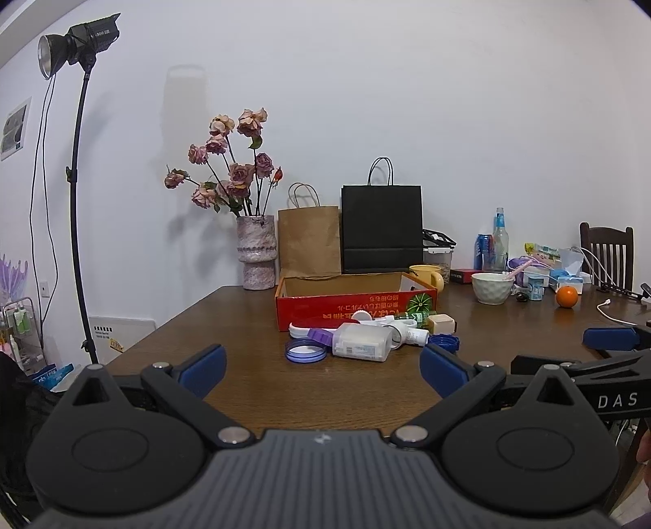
How far does point <260, 167> lie from the point of view of this shot, in inches? No need to be exact. Number only. -> 33
How far does the camera sit from point <90, 193>, in inches? No need to be exact. Number only. -> 41
Along the viewing direction, how far away is point <231, 20>, in inches? No need to be exact. Number only. -> 36
Can you tell how far point <291, 212> is from the camera, in inches? No need to be exact. Number only. -> 40
From the camera, how far is point <265, 272>, in inches? No need to be exact. Number only. -> 39
How far off is point <289, 374> from whoever took this picture, in inches? No need to be exact. Number only. -> 17
